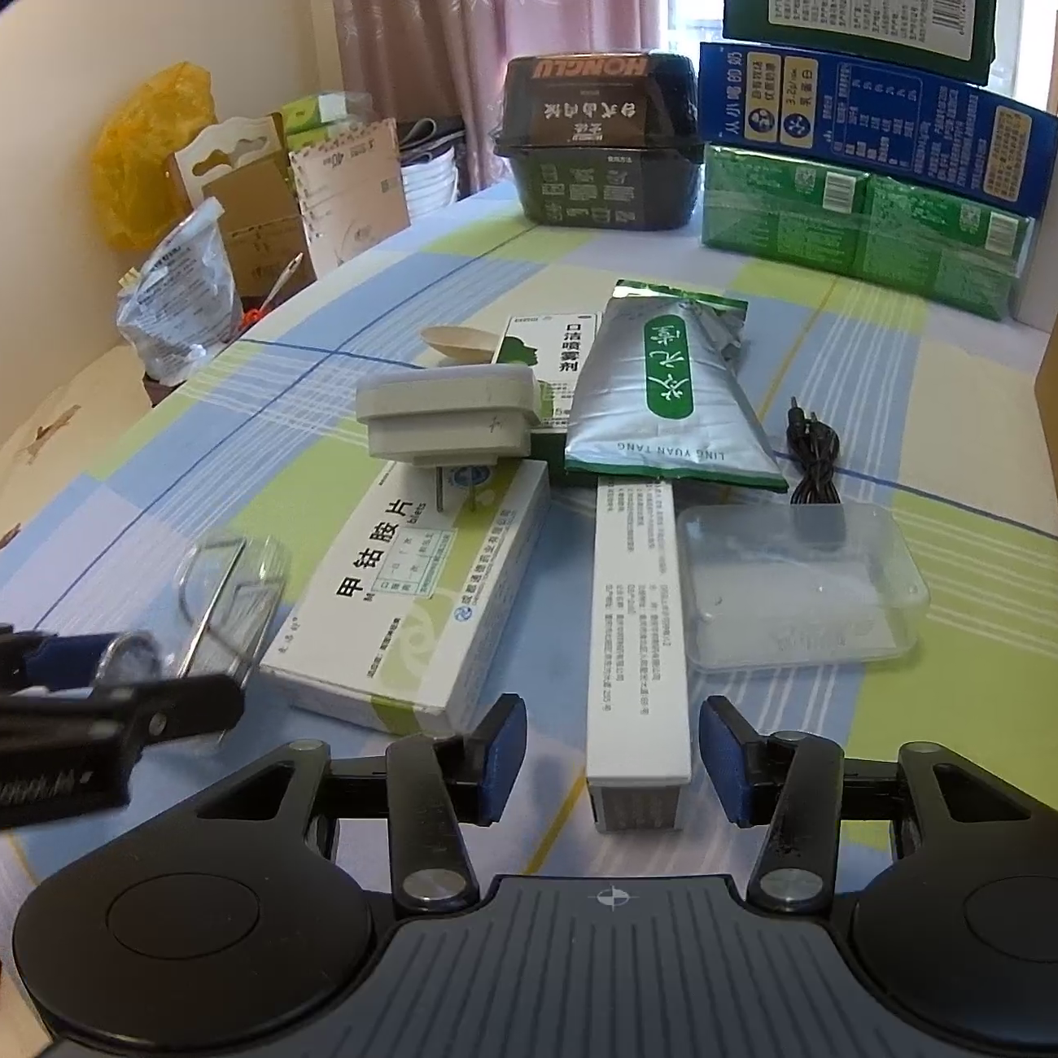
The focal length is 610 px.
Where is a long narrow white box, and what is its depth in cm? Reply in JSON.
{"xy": [636, 644], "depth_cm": 16.7}
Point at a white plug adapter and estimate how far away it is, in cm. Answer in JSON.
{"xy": [452, 416], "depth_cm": 19.7}
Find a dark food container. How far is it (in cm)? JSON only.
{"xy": [598, 139], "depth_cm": 42.2}
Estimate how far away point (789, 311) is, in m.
0.386
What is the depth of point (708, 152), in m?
0.402
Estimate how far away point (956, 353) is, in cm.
35.2
